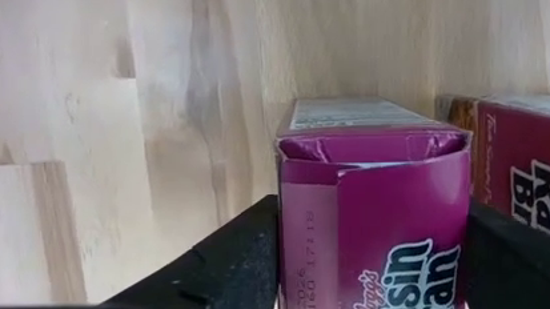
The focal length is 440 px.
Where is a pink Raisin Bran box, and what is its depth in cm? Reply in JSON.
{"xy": [370, 255], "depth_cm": 8.9}
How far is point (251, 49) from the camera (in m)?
0.241
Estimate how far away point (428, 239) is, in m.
0.090
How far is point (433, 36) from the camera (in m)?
0.207
